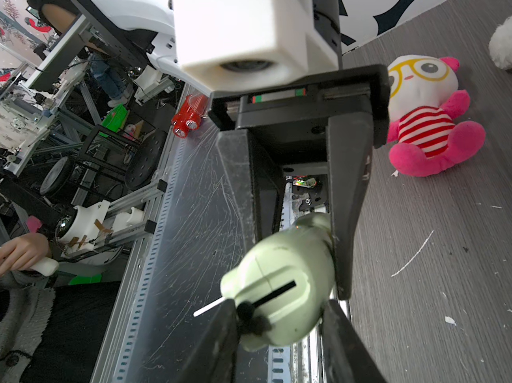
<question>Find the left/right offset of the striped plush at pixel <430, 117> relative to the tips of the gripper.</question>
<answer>Right by 190 mm</answer>
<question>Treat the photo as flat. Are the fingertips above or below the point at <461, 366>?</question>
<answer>Above</answer>
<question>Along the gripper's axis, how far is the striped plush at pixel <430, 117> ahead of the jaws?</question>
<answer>279 mm</answer>
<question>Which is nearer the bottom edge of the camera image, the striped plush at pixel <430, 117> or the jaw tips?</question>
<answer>The jaw tips</answer>
